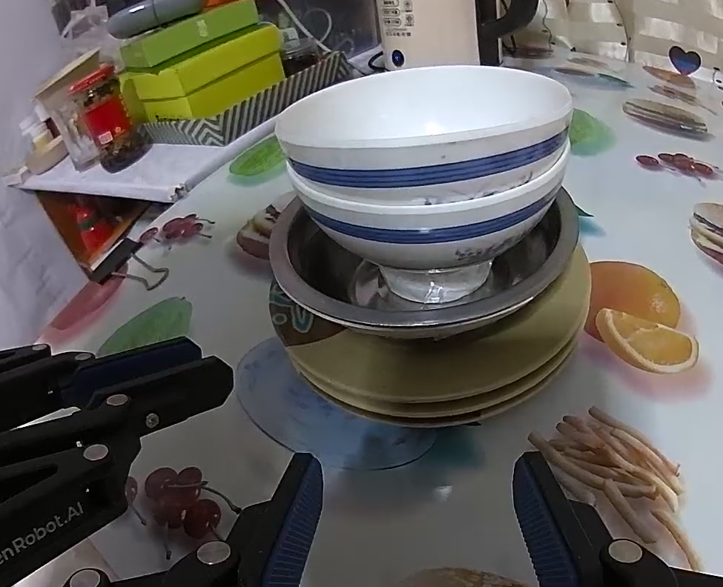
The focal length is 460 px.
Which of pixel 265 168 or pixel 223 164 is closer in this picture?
pixel 265 168

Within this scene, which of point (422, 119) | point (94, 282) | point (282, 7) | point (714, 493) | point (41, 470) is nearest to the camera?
point (41, 470)

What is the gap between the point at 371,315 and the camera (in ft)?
0.495

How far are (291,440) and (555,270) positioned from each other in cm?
13.1

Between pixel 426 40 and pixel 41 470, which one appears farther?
pixel 426 40

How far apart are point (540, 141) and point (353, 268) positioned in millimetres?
112

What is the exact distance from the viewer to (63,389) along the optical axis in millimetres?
140

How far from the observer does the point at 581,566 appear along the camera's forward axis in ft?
0.212

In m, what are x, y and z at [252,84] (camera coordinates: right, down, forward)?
(-0.140, -0.261, 0.516)

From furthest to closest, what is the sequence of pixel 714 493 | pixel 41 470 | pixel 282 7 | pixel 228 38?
pixel 282 7 > pixel 228 38 > pixel 714 493 > pixel 41 470

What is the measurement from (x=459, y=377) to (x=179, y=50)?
19.88 inches

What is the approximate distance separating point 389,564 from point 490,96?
19.7 cm

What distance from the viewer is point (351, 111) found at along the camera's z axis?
197mm

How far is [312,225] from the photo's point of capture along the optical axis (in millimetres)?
209

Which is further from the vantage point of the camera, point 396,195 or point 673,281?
point 673,281

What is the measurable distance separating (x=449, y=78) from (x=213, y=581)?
0.691 ft

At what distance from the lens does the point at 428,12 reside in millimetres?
419

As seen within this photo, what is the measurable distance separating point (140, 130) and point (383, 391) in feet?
1.888

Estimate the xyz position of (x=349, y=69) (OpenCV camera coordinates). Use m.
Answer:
(-0.024, -0.315, 0.586)

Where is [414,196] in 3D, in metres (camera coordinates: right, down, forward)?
(0.015, -0.029, 0.133)

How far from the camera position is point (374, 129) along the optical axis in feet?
0.655

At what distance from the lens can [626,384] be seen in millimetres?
175

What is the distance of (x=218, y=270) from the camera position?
0.301m
